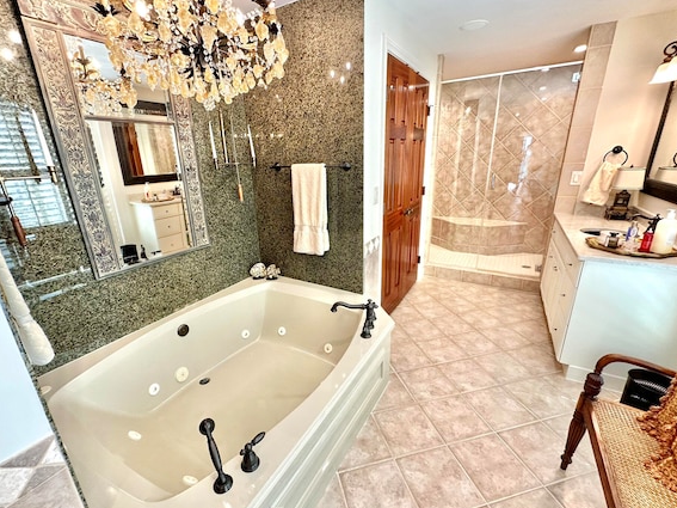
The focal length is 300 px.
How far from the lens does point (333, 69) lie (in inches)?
75.1

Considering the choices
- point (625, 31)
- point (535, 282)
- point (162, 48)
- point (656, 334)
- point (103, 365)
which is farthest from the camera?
point (535, 282)

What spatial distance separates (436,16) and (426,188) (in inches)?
62.1

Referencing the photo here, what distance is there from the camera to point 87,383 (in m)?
1.36

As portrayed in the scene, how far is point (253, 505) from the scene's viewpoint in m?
0.91

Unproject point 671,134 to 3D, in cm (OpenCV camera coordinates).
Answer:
(229, -82, 223)

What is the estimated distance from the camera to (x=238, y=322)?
2.19m

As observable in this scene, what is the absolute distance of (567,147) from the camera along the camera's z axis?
111 inches

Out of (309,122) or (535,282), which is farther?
(535,282)

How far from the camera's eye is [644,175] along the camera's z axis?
96.0 inches

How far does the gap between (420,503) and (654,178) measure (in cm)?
281

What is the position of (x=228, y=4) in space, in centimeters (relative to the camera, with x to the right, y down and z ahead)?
(-37, -83, 100)

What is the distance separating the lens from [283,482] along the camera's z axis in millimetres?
1046

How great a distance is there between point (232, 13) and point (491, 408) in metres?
2.33

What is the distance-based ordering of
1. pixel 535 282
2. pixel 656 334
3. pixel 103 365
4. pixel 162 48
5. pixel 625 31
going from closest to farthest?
pixel 162 48, pixel 103 365, pixel 656 334, pixel 625 31, pixel 535 282

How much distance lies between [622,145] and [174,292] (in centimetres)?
365

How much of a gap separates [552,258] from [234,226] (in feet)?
9.11

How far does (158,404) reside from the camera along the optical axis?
1681 millimetres

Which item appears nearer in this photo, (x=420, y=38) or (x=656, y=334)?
(x=656, y=334)

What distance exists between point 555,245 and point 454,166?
1907mm

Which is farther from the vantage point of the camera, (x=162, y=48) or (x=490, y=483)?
(x=490, y=483)

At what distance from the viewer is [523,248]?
4.13 m

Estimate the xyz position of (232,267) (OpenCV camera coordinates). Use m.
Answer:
(-0.86, 0.11, 2.38)
